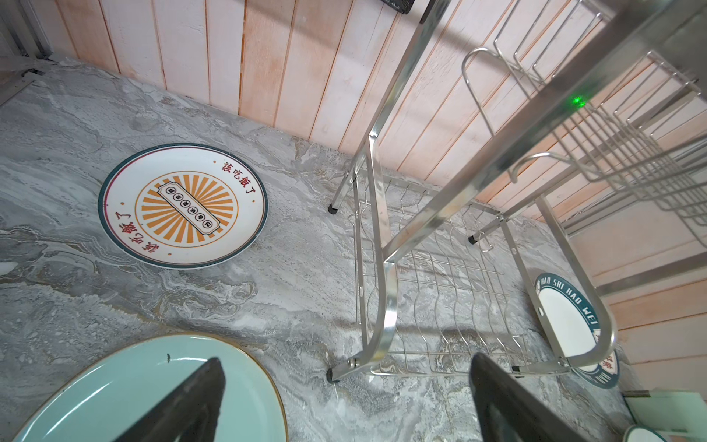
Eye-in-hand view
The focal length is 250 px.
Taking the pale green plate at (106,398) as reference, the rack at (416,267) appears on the right side in the photo.
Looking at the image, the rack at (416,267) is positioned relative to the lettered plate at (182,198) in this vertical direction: down.
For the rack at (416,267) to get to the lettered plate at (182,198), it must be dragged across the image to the left.
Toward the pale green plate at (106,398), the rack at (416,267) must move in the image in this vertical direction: down.
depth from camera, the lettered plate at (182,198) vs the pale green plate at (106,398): farther
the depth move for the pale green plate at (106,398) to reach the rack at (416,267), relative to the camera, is farther
